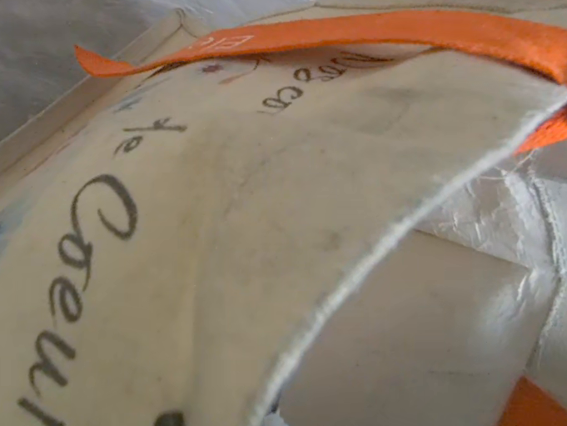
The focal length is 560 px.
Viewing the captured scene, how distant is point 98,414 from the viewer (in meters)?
0.114

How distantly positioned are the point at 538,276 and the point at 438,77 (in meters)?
0.166

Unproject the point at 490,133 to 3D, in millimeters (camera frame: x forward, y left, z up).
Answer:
(107, -37, 14)

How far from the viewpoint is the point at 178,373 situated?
0.108m

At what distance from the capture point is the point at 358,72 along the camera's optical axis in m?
0.137

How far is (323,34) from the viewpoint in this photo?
154 mm

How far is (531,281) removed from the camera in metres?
0.267

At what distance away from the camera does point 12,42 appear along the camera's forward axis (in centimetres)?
32.5

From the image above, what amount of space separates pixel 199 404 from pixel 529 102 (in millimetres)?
80

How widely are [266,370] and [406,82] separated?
71 mm

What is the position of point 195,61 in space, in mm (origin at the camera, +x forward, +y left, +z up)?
(173, 29, 46)

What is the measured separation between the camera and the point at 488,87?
11.9 centimetres

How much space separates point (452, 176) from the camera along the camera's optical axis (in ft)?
0.329

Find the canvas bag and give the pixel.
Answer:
(10,332)
